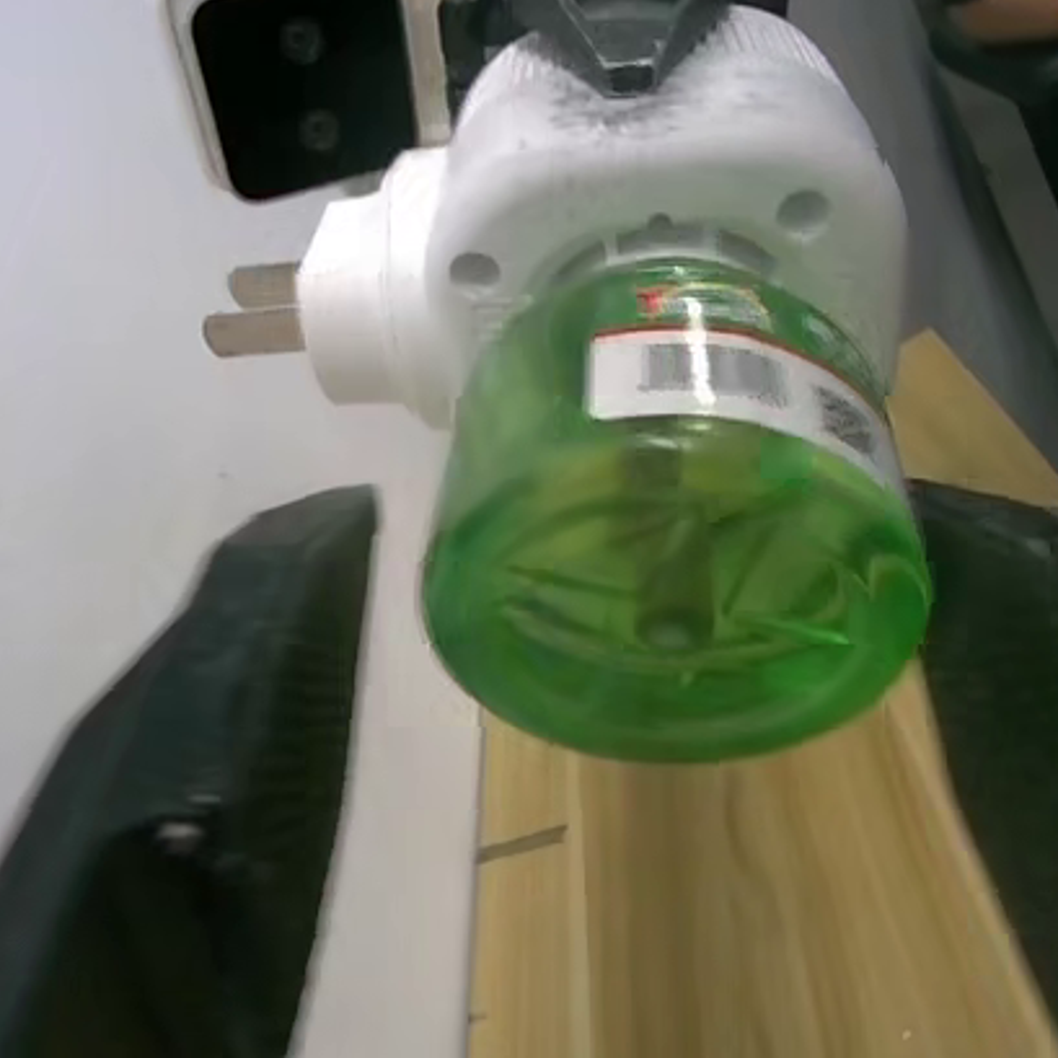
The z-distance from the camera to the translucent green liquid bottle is 3 in.
